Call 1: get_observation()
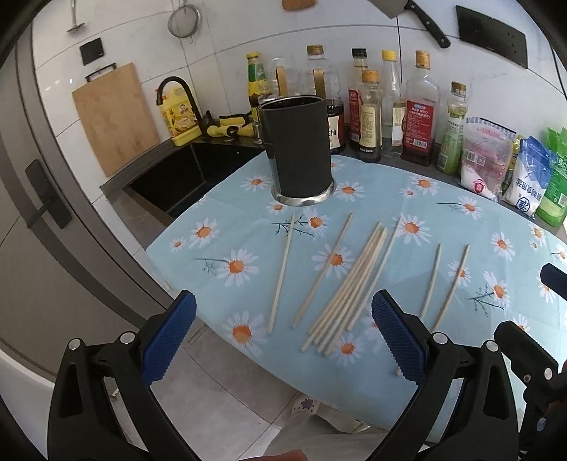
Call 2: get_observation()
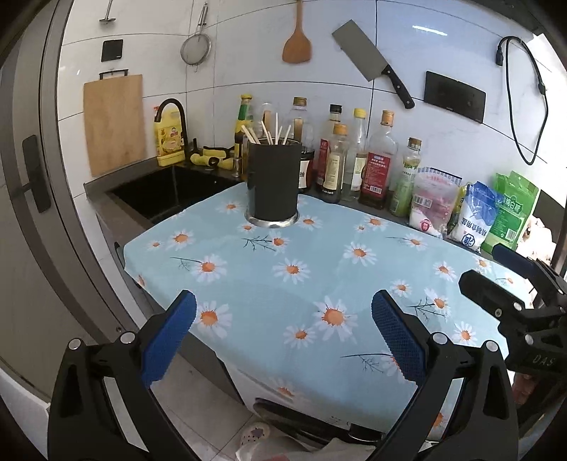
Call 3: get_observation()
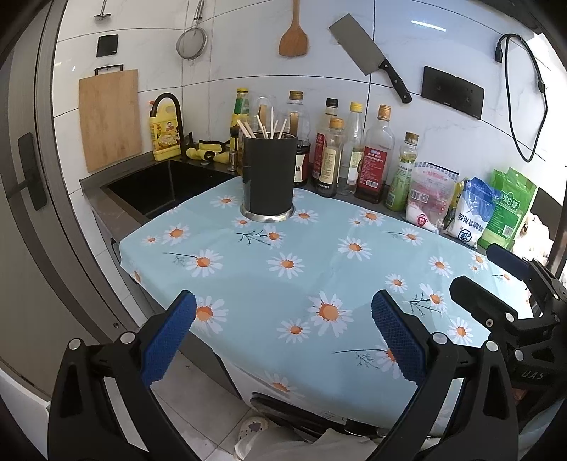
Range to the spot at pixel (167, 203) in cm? 84.3 cm
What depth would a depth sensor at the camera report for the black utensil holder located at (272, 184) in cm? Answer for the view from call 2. 39.7 cm
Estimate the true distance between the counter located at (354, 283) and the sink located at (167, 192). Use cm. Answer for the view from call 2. 81.6 cm
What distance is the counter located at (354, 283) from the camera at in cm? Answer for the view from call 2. 31.4 cm
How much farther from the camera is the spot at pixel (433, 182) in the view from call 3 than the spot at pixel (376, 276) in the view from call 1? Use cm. 16.4 cm
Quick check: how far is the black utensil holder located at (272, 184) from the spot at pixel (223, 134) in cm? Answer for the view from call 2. 52.9 cm
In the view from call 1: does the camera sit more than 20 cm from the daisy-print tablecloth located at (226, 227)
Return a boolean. true
